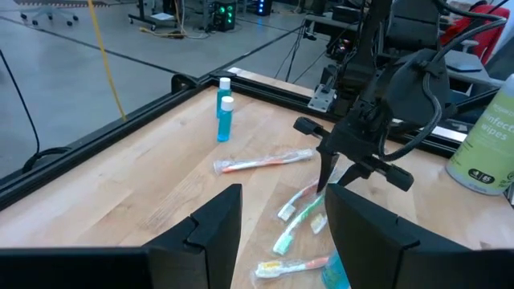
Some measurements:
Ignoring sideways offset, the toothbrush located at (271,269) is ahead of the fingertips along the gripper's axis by 6 in.
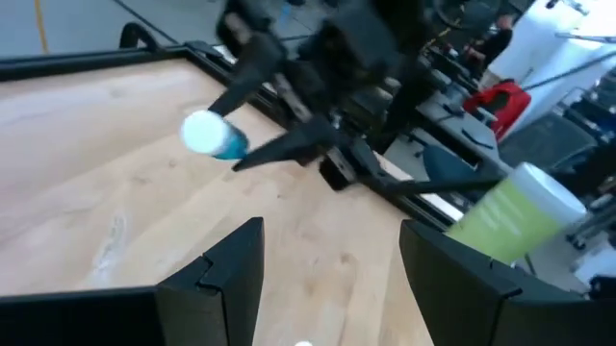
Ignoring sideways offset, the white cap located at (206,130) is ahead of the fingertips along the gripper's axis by 3 in.
